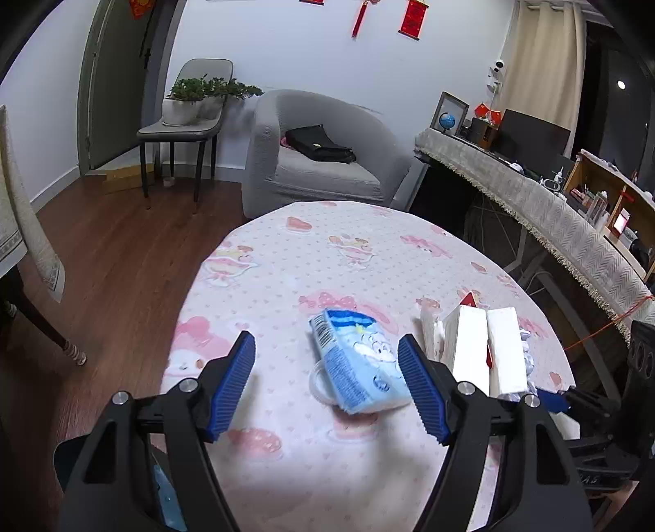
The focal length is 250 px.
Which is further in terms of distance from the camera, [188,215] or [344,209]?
[188,215]

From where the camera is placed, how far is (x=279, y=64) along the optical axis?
3.500 feet

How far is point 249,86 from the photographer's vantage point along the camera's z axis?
1021 millimetres

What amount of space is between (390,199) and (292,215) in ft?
3.060

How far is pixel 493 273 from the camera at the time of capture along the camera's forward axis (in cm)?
34.6

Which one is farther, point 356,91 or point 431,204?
point 431,204

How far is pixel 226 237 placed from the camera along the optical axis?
0.241 m

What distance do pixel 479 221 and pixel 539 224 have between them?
80.9 centimetres

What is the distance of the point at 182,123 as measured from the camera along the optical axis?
0.945 metres

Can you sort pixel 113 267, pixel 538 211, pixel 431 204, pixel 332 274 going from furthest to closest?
pixel 431 204 → pixel 113 267 → pixel 538 211 → pixel 332 274

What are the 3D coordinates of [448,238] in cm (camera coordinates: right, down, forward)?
(21.1, -5.6, 39.2)

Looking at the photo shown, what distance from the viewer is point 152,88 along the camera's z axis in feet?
5.286

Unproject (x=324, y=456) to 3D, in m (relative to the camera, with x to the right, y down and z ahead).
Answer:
(-0.001, 0.104, 0.113)

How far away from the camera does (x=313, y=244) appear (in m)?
0.267

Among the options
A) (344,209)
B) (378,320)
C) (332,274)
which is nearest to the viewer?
(378,320)

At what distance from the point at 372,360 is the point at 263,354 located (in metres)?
0.070

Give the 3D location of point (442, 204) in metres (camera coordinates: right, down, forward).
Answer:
(0.765, -0.438, 1.484)

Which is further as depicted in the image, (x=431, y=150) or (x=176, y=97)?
(x=431, y=150)

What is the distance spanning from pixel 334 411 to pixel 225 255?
160 mm

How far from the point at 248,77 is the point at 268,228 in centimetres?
141.4

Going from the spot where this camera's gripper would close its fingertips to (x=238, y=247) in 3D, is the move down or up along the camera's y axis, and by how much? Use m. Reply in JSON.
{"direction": "up", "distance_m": 0.058}

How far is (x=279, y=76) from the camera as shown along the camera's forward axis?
3.668 ft

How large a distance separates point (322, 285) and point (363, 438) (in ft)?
0.433

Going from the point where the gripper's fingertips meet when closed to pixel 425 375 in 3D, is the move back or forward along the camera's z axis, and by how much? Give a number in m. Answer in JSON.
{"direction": "back", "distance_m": 0.048}

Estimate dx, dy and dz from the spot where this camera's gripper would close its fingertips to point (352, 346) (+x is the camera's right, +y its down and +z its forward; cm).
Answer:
(1.7, 1.1, 2.0)

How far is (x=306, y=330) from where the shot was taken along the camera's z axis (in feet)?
0.589

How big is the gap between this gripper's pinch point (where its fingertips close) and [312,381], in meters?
0.041
